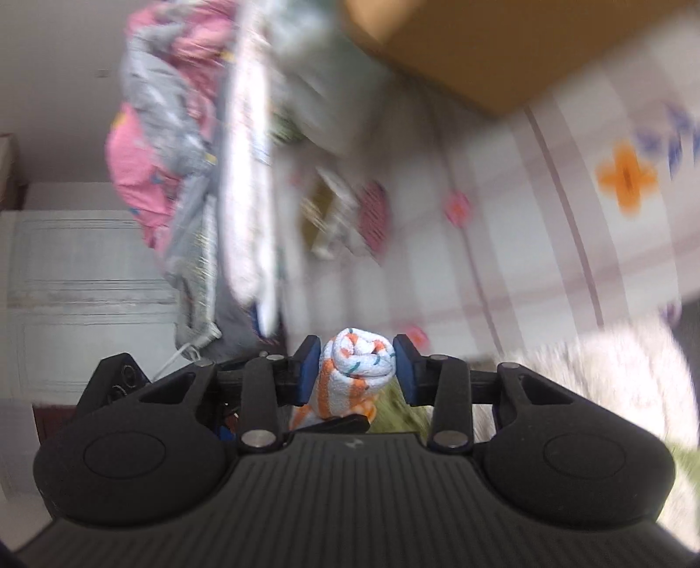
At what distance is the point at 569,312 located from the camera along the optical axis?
5.99 inches

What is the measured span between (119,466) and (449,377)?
8.0 cm

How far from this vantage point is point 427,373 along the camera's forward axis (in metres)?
0.092

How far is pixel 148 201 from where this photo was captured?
122.7 centimetres

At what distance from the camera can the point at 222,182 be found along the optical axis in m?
0.516

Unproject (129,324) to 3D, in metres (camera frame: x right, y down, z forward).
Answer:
(-1.875, 0.489, 2.218)

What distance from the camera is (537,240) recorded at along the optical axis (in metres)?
0.167

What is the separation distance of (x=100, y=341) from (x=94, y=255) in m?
0.739

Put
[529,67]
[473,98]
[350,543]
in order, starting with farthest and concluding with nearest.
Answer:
[473,98]
[529,67]
[350,543]

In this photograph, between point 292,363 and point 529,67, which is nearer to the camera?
point 292,363

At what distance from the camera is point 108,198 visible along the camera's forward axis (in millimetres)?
2799

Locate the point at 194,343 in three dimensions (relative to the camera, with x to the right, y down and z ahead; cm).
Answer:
(-45.4, 22.0, 83.2)

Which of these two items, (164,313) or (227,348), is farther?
(164,313)

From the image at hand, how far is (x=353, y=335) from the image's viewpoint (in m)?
0.127

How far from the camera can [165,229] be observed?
1.224m

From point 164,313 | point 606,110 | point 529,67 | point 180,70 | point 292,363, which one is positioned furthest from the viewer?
point 164,313

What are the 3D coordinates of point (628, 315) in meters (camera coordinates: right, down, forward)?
(0.140, 0.025, 0.123)

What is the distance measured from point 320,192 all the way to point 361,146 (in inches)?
3.38

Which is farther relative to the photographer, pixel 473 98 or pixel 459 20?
pixel 473 98

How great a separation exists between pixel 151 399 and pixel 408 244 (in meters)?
0.217

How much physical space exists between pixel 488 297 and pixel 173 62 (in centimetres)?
134.1

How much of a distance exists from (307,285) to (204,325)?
40.8cm

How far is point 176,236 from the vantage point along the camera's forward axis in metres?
1.108
